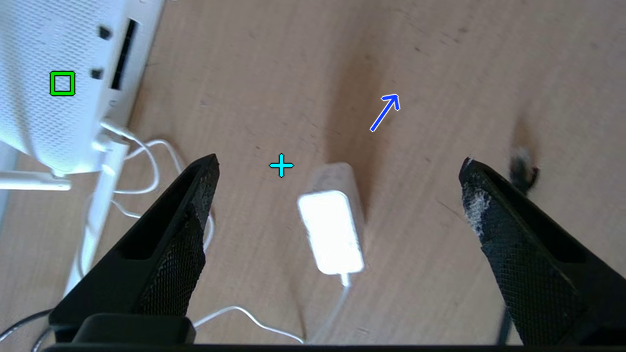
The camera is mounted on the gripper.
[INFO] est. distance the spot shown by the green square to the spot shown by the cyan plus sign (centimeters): 19.1
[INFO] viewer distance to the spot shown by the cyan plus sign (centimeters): 25.0
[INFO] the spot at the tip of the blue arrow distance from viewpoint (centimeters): 22.5
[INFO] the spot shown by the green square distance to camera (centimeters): 25.6
